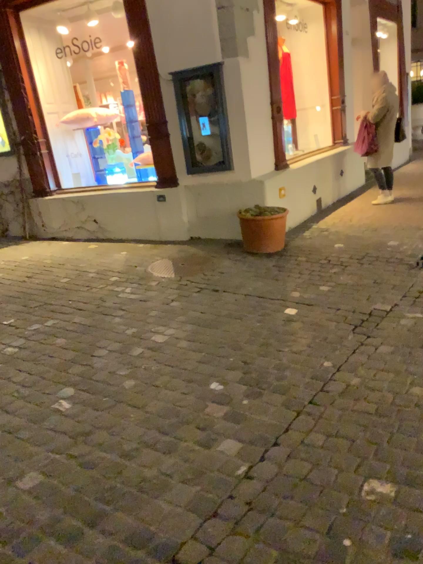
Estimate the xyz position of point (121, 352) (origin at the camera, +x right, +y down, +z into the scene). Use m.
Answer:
(-0.57, 0.49, 2.93)

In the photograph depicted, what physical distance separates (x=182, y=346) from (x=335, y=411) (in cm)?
110

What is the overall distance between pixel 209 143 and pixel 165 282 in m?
1.75

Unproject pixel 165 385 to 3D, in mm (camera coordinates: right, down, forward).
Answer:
(-248, 601, 2516)

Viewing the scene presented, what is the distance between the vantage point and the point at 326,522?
1559 mm

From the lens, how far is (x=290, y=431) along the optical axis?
2.05 m

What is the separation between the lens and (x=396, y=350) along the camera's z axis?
2.62 metres

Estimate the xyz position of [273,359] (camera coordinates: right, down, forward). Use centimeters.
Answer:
(37, 49, 269)

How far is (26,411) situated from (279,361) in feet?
4.59

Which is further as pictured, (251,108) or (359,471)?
(251,108)

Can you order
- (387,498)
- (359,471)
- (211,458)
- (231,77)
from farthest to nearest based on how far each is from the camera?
(231,77) → (211,458) → (359,471) → (387,498)

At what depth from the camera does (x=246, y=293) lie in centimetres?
368

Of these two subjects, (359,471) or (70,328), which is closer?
(359,471)

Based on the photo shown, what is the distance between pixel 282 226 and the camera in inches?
185

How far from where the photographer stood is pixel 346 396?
2.26 m

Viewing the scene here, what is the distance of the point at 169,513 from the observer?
1687 mm

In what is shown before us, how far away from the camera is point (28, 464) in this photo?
6.57 ft

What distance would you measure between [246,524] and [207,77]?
4.31 meters

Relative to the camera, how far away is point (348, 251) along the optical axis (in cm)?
450

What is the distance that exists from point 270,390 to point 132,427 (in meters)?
0.73

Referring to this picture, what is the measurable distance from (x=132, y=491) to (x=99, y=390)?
82cm

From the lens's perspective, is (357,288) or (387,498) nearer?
(387,498)

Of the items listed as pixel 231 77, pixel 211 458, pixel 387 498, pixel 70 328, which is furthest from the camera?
pixel 231 77
